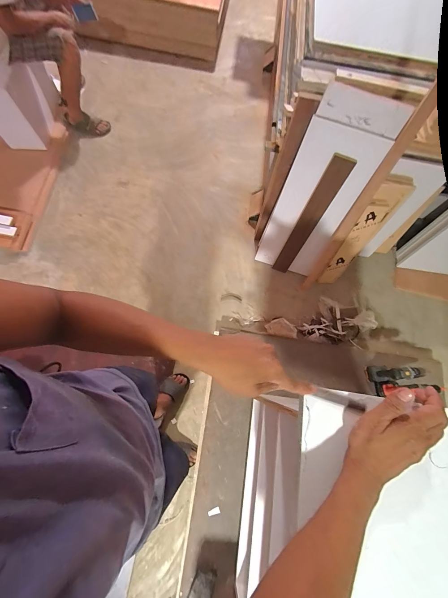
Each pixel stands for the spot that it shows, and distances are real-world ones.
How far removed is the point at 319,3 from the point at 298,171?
1.035 meters

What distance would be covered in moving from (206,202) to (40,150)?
1127 mm

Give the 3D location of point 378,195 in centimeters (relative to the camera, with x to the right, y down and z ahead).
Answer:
(65.3, -43.8, 107.0)

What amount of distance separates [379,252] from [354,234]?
0.530 m

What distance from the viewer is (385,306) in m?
1.514

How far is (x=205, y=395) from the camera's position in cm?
132.1

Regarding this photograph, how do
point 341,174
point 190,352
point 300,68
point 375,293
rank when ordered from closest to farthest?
1. point 190,352
2. point 341,174
3. point 300,68
4. point 375,293

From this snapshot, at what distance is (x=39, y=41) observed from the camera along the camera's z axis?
1306mm

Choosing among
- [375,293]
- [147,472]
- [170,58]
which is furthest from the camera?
[170,58]

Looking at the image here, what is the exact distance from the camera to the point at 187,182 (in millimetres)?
1675

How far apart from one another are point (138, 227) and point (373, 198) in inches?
50.48

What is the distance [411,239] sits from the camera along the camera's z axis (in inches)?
61.66

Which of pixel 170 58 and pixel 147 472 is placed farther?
pixel 170 58

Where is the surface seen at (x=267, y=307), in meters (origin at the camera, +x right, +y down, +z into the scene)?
(0.260, 0.049, 1.506)

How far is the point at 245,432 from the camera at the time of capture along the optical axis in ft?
3.945

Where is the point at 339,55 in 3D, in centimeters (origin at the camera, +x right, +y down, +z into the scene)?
(52.6, -110.5, 115.1)

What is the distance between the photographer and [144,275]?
1471mm

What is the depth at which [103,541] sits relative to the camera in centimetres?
23.8

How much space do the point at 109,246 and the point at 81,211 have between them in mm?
292

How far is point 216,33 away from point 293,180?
1692mm

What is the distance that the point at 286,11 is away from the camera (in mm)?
1387

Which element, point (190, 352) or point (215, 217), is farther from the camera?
point (215, 217)

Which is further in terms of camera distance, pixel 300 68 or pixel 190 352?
pixel 300 68
